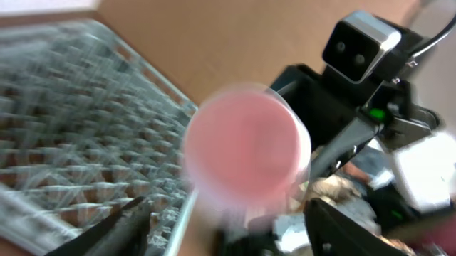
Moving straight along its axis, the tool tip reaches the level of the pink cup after 3.9 centimeters.
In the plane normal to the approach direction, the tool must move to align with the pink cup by 1.1 centimeters to the right and 1.2 centimeters up.
